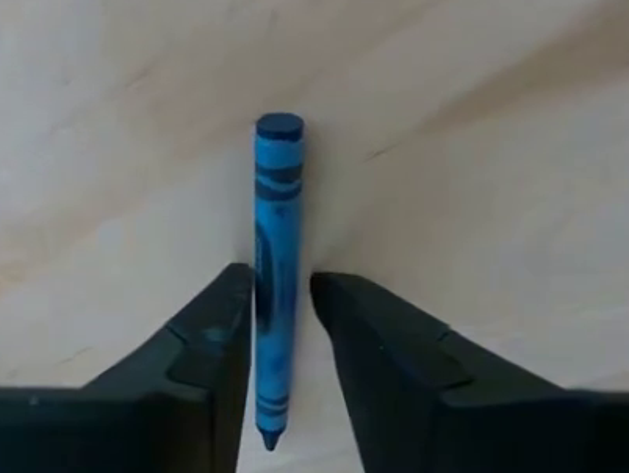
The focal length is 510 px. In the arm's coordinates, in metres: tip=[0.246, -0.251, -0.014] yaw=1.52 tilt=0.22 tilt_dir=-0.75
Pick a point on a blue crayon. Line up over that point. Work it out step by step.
Blue crayon: at (277, 229)
Going straight down, the gripper lands at: (298, 290)
Gap right in the image ≈ -0.004 m
Gap up in the image ≈ 0.021 m
Image right, in the arm's axes = (cos(yaw), sin(yaw)) = (cos(1.52), sin(1.52)) = (0.051, 0.999)
Image up, in the arm's axes = (-sin(yaw), cos(yaw)) = (-0.999, 0.051)
Move = gap right * image right + gap up * image up = -0.004 * (0.051, 0.999) + 0.021 * (-0.999, 0.051) = (-0.021, -0.003) m
New position = tip + move = (0.246, -0.251) + (-0.021, -0.003) = (0.225, -0.254) m
Distance to move = sqrt((-0.021)^2 + (-0.003)^2) = 0.021 m
Lined up before the move (within 0.02 m)? 0.021 >= 0.02, so no
